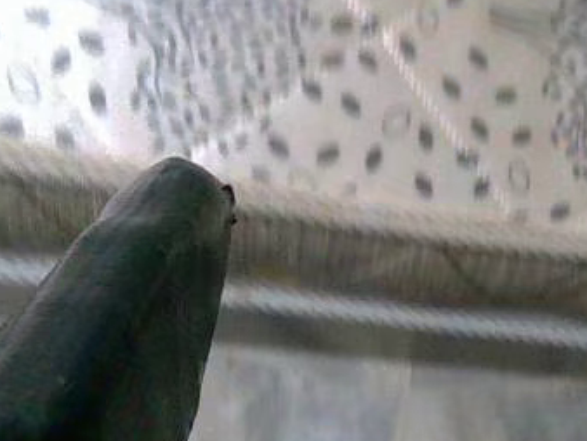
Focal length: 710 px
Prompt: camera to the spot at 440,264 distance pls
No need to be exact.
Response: Approx. 0.27 meters.

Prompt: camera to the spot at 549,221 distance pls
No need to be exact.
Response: Approx. 0.26 meters.

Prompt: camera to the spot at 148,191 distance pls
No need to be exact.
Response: Approx. 0.09 meters.

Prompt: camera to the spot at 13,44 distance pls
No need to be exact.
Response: Approx. 0.26 meters.

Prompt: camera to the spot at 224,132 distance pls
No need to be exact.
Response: Approx. 0.26 meters.

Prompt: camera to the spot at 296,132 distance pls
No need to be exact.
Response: Approx. 0.26 meters.

